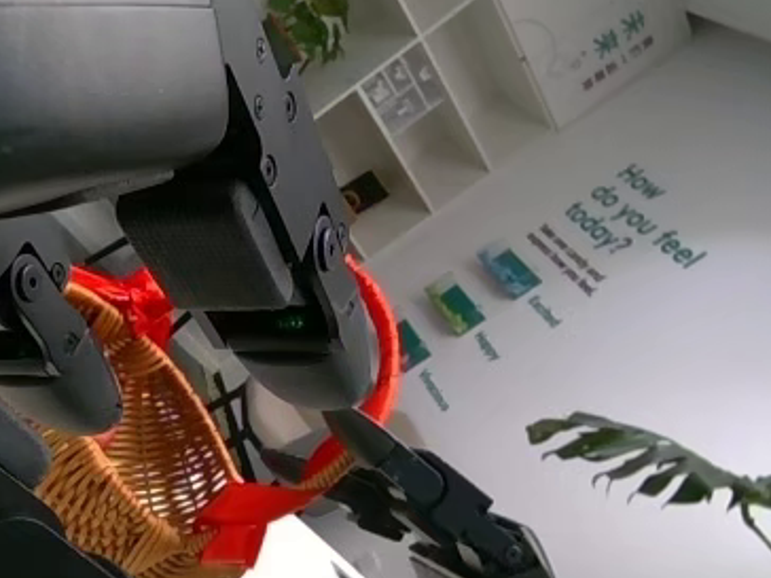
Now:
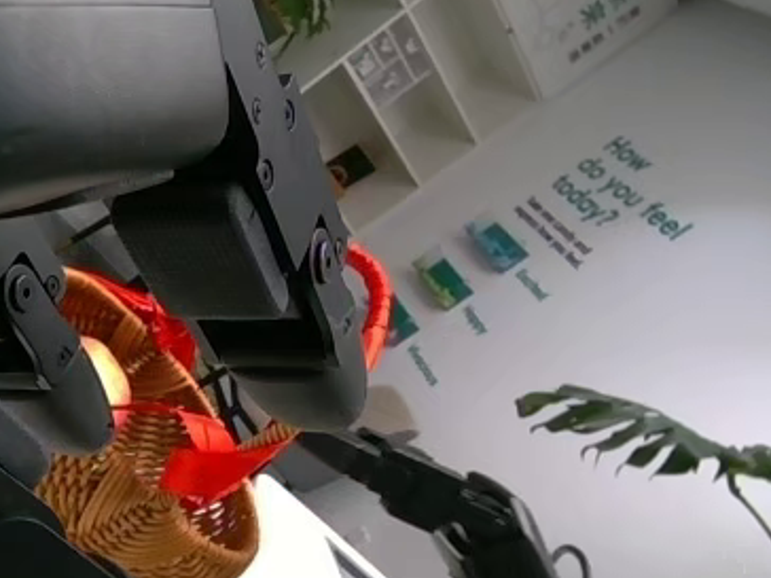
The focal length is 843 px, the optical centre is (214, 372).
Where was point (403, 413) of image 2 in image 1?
[415, 438]
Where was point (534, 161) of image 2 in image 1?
[547, 188]
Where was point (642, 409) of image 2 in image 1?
[655, 437]
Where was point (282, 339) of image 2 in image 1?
moved
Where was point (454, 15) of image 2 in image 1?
[467, 44]
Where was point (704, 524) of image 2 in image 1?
[716, 554]
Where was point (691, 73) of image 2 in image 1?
[704, 102]
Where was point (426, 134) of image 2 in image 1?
[439, 160]
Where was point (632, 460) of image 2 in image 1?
[643, 488]
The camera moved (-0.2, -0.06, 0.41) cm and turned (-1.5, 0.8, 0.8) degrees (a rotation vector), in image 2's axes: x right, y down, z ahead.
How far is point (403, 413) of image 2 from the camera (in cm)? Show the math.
In image 1: (415, 438)
Lens distortion: small
Without the rotation = (415, 438) rotated by (1.5, -0.8, -0.8) degrees = (403, 413)
Shift in x = 403 - 403 = 0 px, too small to triangulate
Depth by eye ≈ 318.9 cm
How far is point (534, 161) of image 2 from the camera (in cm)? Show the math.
In image 1: (547, 188)
Lens distortion: small
Without the rotation = (547, 188) rotated by (1.5, -0.8, -0.8) degrees = (533, 161)
Shift in x = 533 - 534 = -1 px, too small to triangulate
Depth by eye ≈ 366.6 cm
